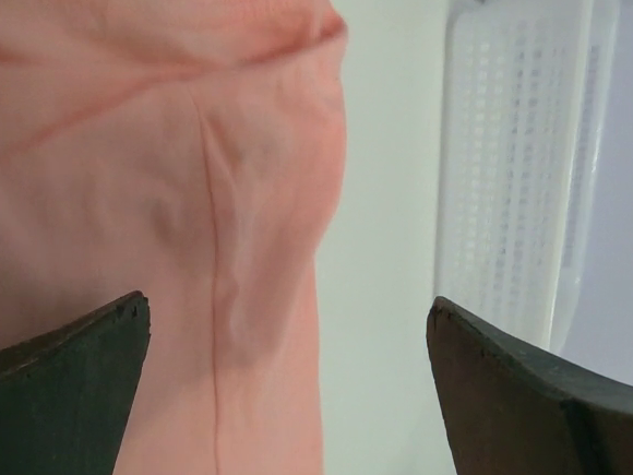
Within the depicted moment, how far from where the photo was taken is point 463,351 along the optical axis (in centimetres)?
11.4

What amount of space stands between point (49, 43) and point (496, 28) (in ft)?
1.11

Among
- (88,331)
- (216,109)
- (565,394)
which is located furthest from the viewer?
(216,109)

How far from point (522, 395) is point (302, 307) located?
171mm

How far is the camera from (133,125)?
6.02 inches

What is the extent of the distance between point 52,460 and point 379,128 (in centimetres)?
25.2

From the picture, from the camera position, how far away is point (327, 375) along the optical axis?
0.29 meters

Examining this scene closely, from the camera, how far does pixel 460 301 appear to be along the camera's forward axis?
0.42 metres

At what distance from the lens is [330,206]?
25.0cm

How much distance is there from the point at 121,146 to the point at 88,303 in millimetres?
51

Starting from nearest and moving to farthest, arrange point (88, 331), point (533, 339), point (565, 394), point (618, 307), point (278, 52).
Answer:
point (565, 394) → point (88, 331) → point (278, 52) → point (533, 339) → point (618, 307)

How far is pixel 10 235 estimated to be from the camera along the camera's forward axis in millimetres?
126

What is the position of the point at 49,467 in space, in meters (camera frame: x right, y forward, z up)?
(-0.053, 0.090, -0.045)

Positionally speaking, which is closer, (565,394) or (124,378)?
(565,394)

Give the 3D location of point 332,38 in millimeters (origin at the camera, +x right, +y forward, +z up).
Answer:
(8, 231, 97)

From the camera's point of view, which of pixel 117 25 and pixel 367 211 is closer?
pixel 117 25

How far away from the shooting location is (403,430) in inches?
16.52

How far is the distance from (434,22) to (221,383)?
292 millimetres

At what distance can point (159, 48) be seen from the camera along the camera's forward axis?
15.7 centimetres

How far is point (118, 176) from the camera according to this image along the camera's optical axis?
0.15 m

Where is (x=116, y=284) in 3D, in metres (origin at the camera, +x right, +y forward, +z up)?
(-0.066, 0.154, -0.016)

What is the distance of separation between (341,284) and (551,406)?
0.21 meters

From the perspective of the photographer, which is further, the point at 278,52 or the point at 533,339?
the point at 533,339
